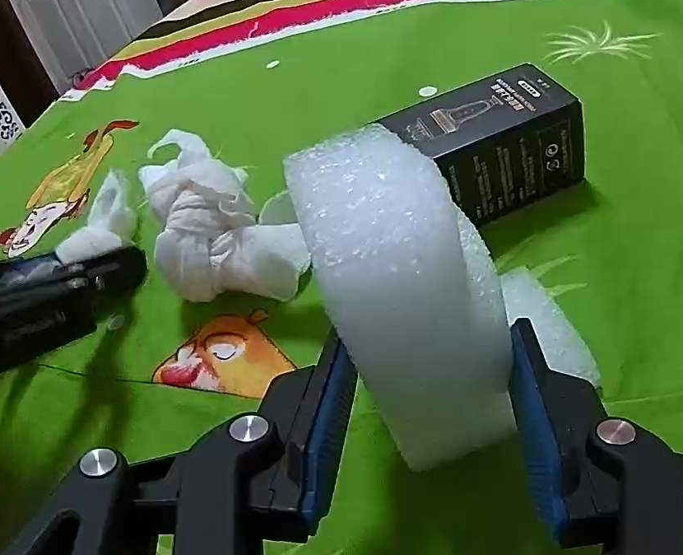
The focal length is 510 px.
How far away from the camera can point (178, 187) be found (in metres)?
0.18

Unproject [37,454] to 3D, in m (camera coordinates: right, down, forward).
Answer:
(-0.137, 0.081, 0.186)

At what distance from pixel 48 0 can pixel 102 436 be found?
134.21 inches

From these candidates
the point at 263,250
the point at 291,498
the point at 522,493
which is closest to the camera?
the point at 291,498

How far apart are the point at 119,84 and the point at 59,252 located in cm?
30.1

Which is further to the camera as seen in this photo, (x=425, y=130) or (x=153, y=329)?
(x=153, y=329)

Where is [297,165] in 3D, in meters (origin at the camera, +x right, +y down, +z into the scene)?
(-0.010, -0.024, 0.110)

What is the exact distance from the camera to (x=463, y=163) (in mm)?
167

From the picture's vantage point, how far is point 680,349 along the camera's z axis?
0.413 feet

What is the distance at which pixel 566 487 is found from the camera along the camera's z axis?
0.07 metres

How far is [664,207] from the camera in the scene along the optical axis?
0.523ft

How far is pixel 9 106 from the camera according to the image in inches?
72.05

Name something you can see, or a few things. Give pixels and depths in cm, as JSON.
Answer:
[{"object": "white foam block", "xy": [401, 276], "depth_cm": 9.1}, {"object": "black carton", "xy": [492, 144], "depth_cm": 16.5}]

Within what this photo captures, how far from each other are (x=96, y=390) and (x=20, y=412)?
5.5 centimetres

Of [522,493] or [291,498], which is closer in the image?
[291,498]

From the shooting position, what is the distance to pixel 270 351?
0.18 meters

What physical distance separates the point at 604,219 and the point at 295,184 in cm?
12.2

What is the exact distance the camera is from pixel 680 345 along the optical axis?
12.7 cm
